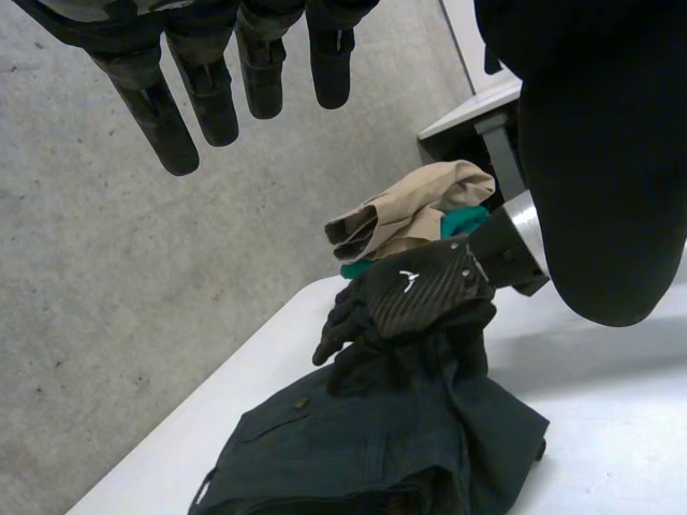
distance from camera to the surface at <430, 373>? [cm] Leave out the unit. 32.1
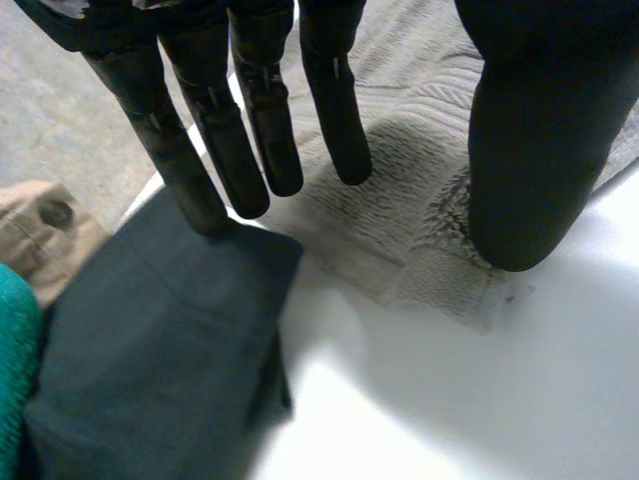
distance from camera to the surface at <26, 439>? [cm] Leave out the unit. 14.3
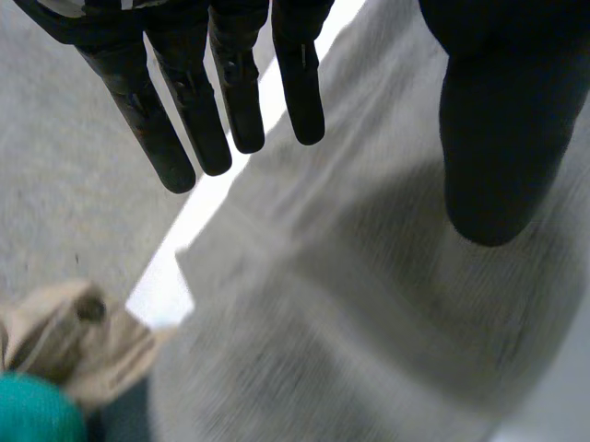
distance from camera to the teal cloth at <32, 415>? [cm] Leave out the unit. 17.3
